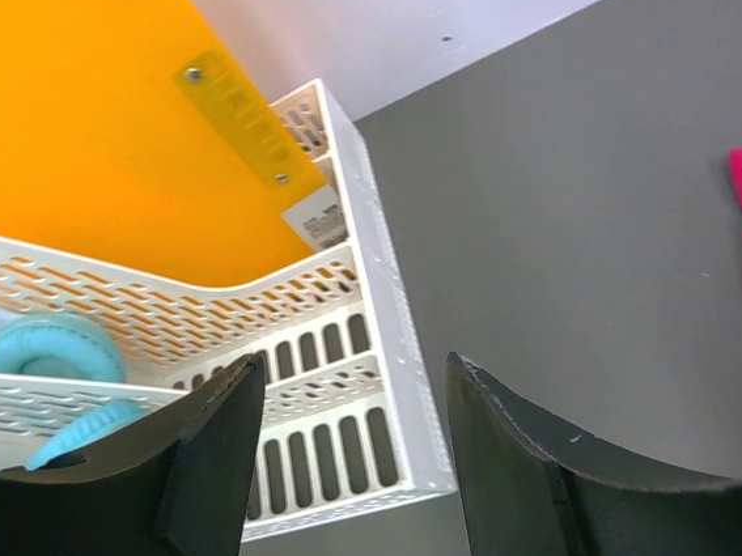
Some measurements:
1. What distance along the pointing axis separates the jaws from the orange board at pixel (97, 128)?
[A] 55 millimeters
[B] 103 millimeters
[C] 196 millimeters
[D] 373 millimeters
[C] 196 millimeters
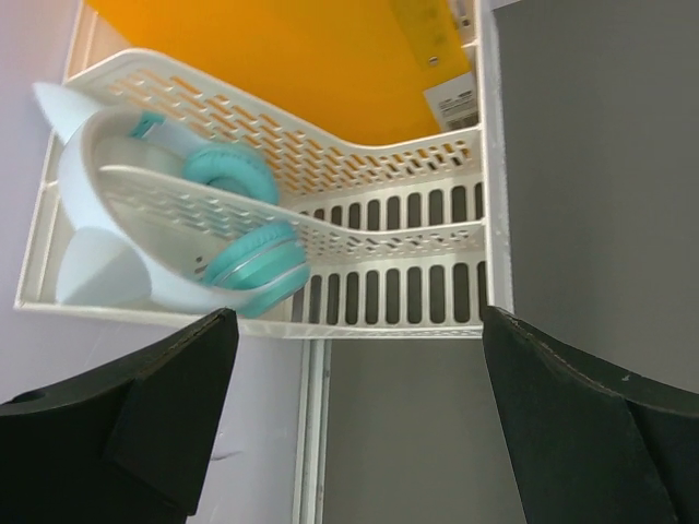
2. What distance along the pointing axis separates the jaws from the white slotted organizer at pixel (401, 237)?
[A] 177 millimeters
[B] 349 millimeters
[A] 177 millimeters
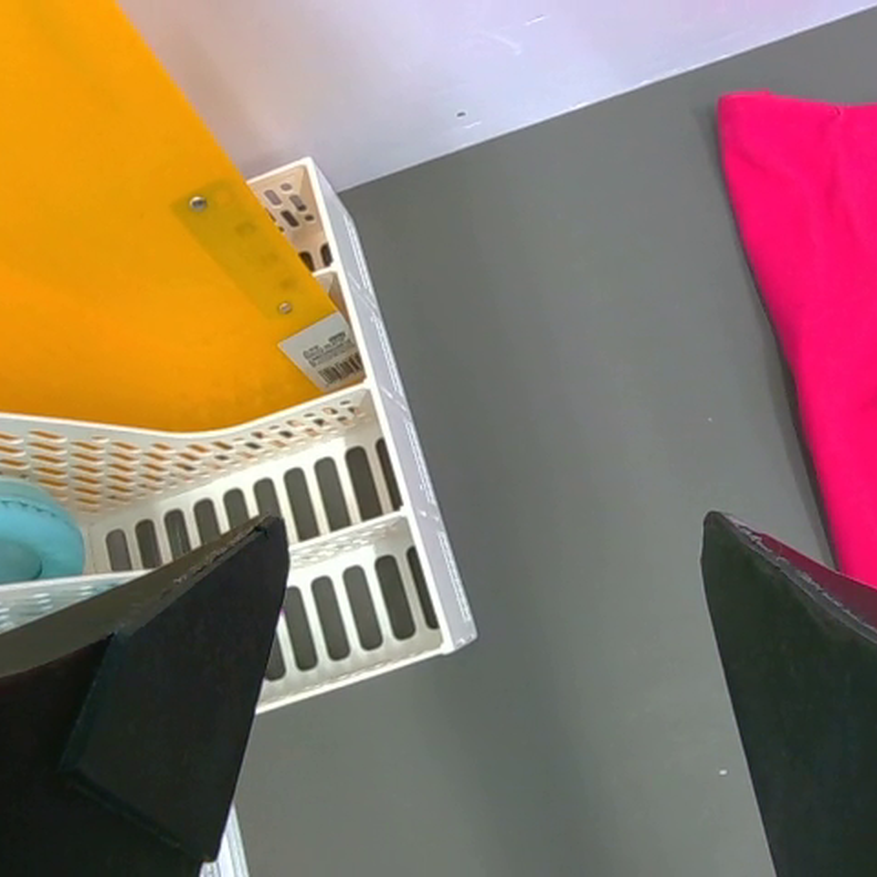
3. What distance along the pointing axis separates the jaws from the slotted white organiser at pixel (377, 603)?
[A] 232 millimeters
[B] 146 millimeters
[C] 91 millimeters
[B] 146 millimeters
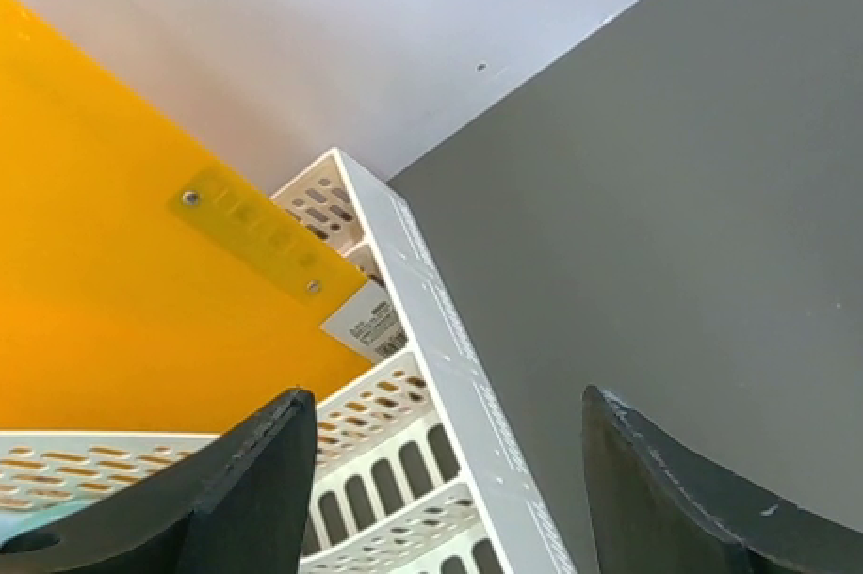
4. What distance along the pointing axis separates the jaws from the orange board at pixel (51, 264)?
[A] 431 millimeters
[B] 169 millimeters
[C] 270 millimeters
[B] 169 millimeters
